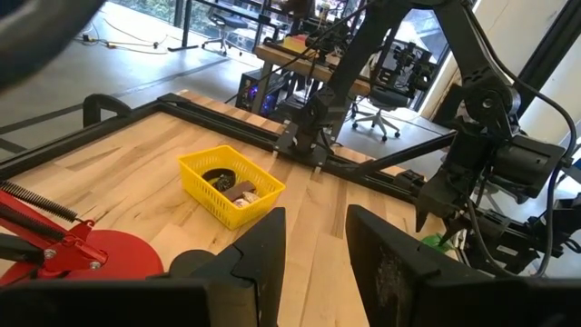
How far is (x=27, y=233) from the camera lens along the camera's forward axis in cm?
24.6

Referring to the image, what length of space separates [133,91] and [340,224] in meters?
2.85

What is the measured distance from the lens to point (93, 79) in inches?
107.95

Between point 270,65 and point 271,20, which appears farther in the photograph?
point 271,20

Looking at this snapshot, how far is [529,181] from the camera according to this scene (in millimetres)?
395

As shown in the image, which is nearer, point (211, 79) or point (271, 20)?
point (211, 79)

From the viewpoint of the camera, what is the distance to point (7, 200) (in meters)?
0.23

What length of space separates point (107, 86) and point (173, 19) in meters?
2.50

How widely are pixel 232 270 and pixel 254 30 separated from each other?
4.73 meters

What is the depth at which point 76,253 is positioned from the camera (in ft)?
0.87

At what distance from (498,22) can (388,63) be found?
2376mm

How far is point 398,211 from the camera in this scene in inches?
25.58

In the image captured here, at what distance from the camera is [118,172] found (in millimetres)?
491

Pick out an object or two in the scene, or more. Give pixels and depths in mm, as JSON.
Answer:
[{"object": "coiled metal spring", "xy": [41, 204], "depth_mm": 254}]

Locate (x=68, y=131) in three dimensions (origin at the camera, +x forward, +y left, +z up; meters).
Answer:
(1.977, 1.523, 0.238)

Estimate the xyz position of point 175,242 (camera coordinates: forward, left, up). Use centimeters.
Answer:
(40.4, 16.1, -10.6)

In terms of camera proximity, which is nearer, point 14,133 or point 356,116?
point 14,133

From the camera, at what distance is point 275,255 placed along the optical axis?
76 millimetres
